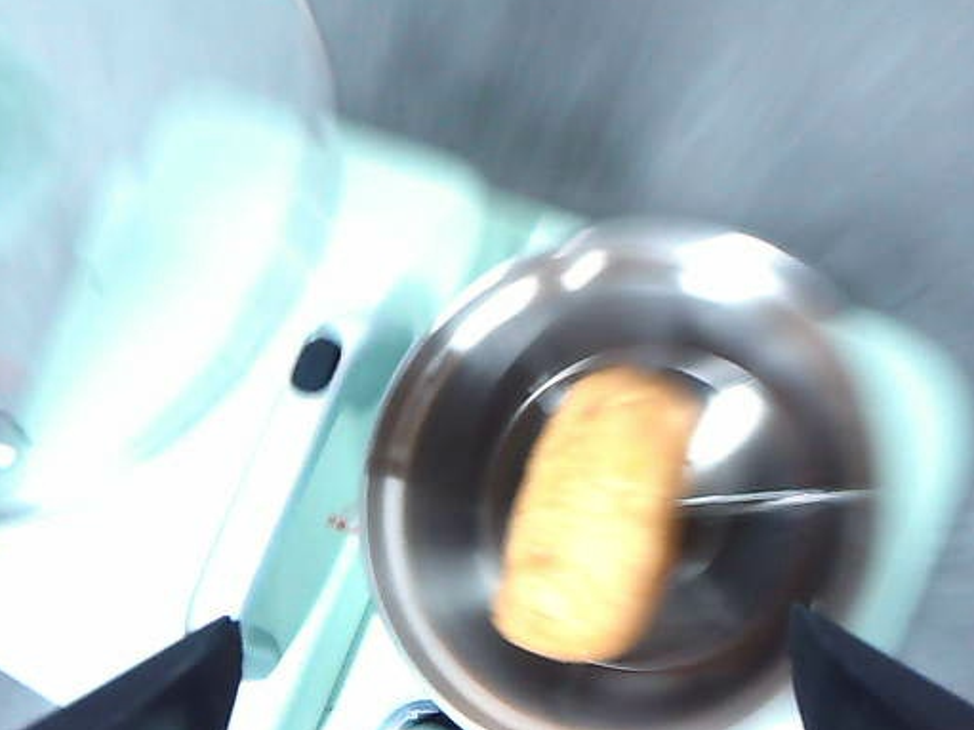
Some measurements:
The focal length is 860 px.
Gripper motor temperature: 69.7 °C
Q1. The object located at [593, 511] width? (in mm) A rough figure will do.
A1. 52

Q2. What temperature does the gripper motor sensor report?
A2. The gripper motor sensor reports 69.7 °C.

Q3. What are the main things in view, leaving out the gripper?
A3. Metal bowl, orange-tan item, pale green and white objects, clear rounded object, grey surface

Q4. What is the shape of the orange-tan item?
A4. Oblong with rounded ends

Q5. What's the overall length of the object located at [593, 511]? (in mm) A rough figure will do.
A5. 90

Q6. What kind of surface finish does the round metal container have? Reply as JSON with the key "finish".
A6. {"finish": "shiny"}

